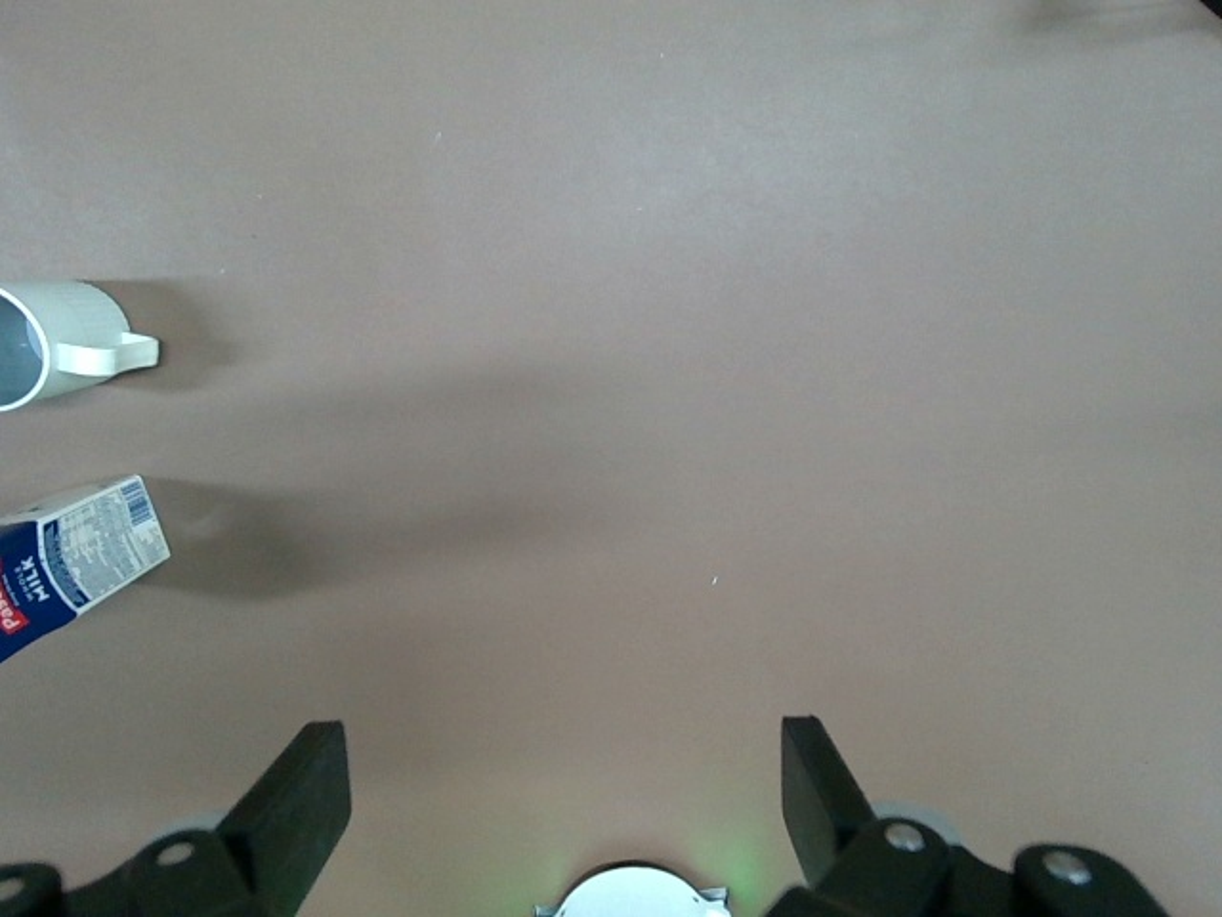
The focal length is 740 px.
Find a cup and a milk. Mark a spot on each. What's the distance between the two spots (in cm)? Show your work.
Cup: at (58, 342), depth ~ 46.4 cm
Milk: at (79, 558), depth ~ 49.0 cm
Difference in the image plane ~ 14.0 cm
Depth difference = 49.0 - 46.4 = 2.6 cm
Straight-line distance = sqrt(difference in the image plane**2 + depth difference**2) = sqrt(14.0**2 + 2.6**2) = 14.2 cm
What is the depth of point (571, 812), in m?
0.672
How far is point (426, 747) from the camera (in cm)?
64.9
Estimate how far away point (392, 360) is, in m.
0.558
